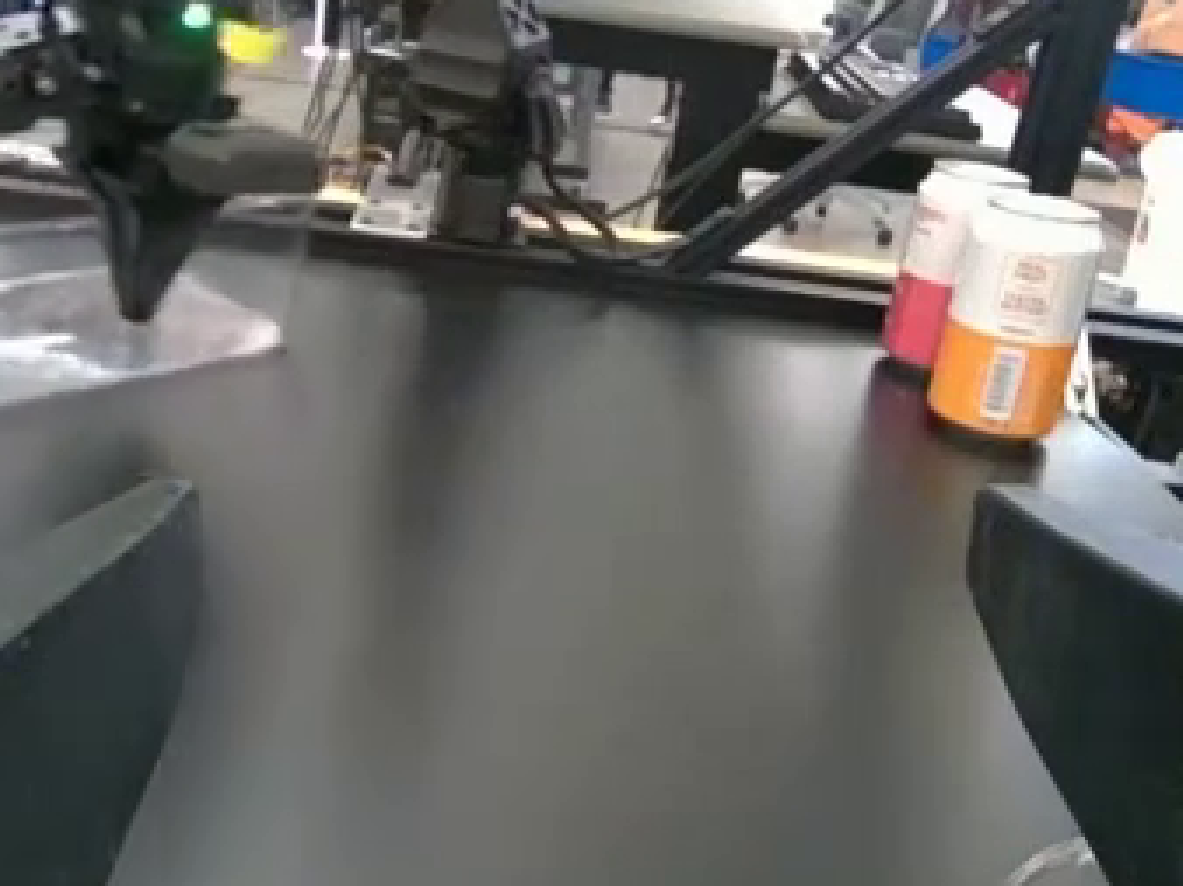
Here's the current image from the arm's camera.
the orange can near (1013,327) long side (centimetres): 13.5
depth of the orange can near (1013,327) (centimetres): 61.2
the orange can near (1013,327) physical width (centimetres): 7.0
